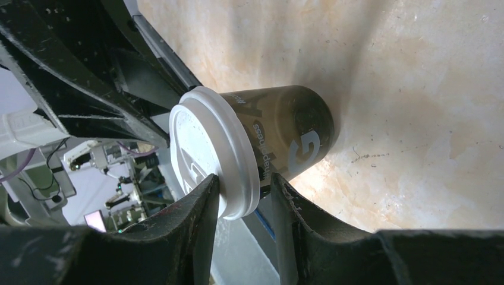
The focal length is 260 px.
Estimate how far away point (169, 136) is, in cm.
19.5
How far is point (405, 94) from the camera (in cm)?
14.4
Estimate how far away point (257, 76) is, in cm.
26.4
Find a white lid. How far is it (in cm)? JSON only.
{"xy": [210, 148], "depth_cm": 13.9}
